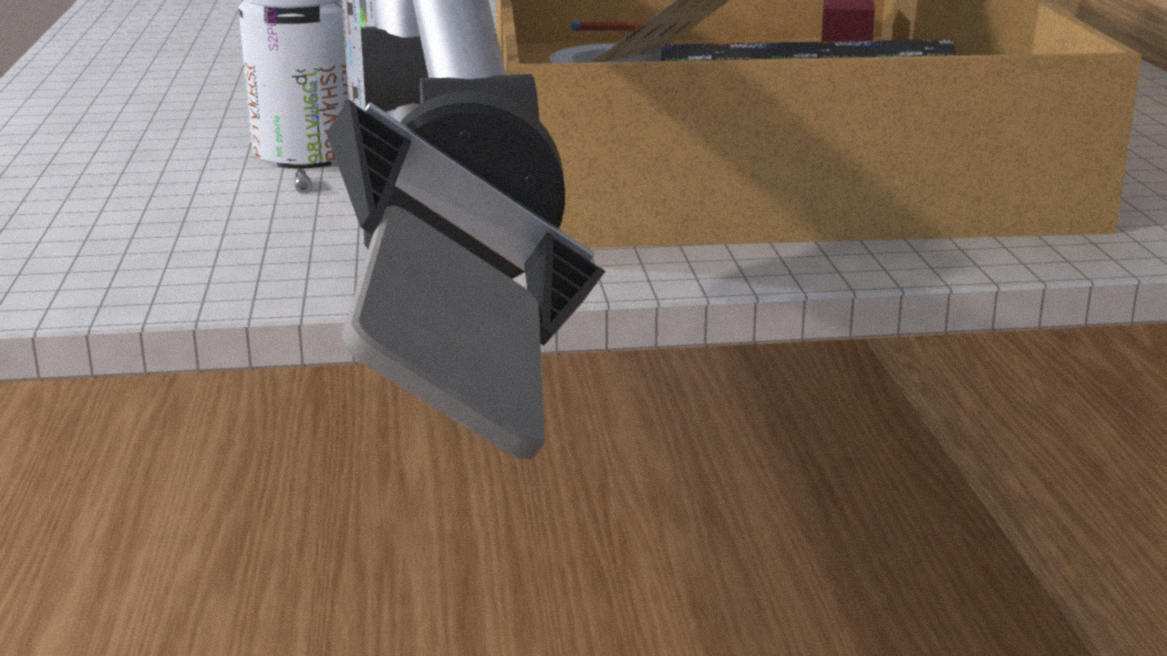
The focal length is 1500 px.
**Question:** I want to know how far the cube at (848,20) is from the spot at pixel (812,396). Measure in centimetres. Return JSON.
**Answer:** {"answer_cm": 89.0}

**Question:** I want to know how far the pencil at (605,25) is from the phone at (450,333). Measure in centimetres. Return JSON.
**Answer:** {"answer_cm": 80.0}

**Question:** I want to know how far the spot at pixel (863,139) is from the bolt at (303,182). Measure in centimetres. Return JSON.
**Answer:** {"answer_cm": 39.9}

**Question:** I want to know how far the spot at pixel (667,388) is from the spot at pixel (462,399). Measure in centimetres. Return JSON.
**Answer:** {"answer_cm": 182.2}

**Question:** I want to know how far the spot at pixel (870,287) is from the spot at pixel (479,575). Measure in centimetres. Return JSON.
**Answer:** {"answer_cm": 97.4}

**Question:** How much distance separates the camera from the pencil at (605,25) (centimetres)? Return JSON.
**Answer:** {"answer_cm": 123.4}

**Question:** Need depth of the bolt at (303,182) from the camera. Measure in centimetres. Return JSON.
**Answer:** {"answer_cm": 108.0}

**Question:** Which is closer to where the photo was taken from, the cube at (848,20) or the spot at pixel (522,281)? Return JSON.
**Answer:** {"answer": "spot at pixel (522,281)"}

